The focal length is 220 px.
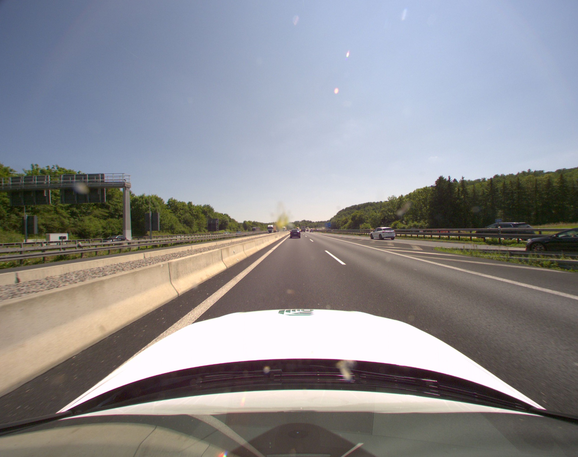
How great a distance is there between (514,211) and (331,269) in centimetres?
8280

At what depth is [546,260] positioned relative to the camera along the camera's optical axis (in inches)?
329

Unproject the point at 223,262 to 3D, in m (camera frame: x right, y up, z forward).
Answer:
(-2.72, -1.38, 8.51)

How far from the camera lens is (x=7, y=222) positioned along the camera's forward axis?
103ft

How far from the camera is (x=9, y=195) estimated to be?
2642 cm

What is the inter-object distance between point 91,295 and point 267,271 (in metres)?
5.19

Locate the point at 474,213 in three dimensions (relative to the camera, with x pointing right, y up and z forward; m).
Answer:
(58.01, 4.36, 69.26)

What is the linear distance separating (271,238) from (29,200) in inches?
1188

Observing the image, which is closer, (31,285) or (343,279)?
(31,285)

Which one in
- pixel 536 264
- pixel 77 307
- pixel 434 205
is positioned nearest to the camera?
pixel 77 307

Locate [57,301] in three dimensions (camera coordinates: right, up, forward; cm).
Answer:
(-291, -90, 267)

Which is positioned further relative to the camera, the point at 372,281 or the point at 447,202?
the point at 447,202

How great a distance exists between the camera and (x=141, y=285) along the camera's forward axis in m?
4.12

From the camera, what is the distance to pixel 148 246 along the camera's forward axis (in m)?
28.3

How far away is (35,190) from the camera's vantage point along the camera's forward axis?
25.5 m

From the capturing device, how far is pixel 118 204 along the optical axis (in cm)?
4961

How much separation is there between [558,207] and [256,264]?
88.8m

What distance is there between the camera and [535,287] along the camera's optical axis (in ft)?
17.2

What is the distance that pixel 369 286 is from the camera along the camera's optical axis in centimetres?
548

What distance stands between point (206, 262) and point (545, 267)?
11870mm

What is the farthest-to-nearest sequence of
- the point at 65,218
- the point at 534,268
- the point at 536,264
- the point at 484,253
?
1. the point at 65,218
2. the point at 484,253
3. the point at 536,264
4. the point at 534,268

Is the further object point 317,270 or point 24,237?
point 24,237

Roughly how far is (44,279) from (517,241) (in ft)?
83.4
